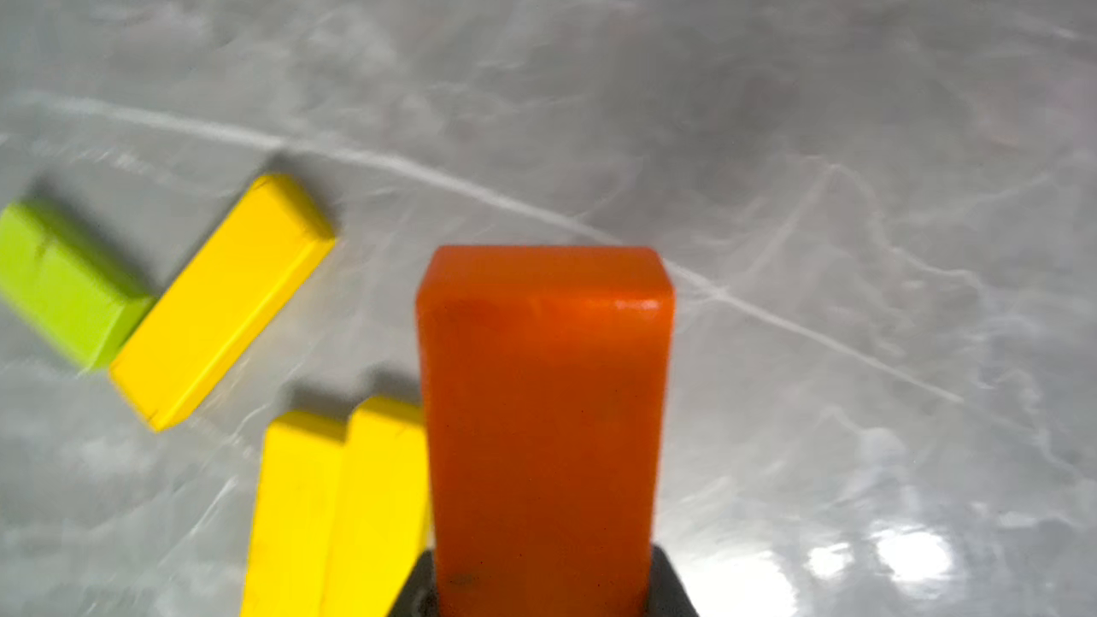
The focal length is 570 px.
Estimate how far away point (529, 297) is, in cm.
6.4
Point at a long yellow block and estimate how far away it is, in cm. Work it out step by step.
Position in the image: (268, 245)
Edges: (135, 406), (308, 196)
Size in pixels = sqrt((308 - 135)^2 + (406 - 196)^2) = 272 px
Real size: about 9.7 cm
Depth = focal length * real size / size in pixels = 570 * 9.7 / 272 = 20.3 cm
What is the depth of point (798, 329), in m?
0.18
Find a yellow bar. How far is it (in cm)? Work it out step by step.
Position in the image: (296, 502)
Edges: (249, 553), (327, 563)
Size in pixels = sqrt((327 - 249)^2 + (563 - 553)^2) = 79 px
Real size: about 2.9 cm
Depth = focal length * real size / size in pixels = 570 * 2.9 / 79 = 20.9 cm
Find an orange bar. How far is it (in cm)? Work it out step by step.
Position in the image: (541, 323)
Edges: (433, 512), (652, 512)
Size in pixels = 652 - 433 = 219 px
Real size: about 2.7 cm
Depth = focal length * real size / size in pixels = 570 * 2.7 / 219 = 7.0 cm
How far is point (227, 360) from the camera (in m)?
0.21
